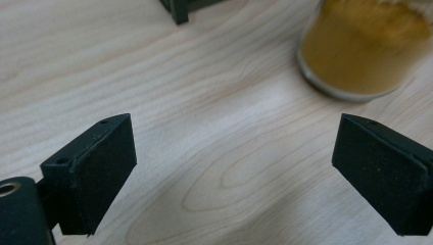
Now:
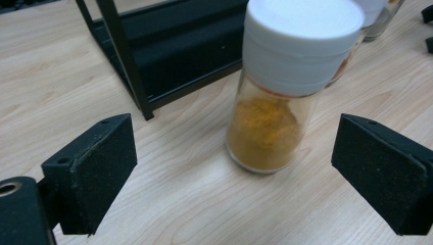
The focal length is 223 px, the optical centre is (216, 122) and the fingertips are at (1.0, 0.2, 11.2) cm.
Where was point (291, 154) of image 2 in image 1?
[402, 74]
